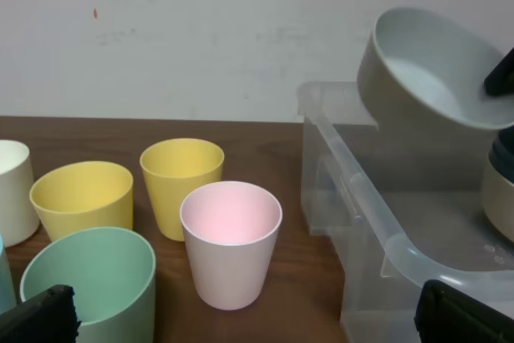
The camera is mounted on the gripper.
length estimate for the pink cup at pixel (x=231, y=208): 98 mm
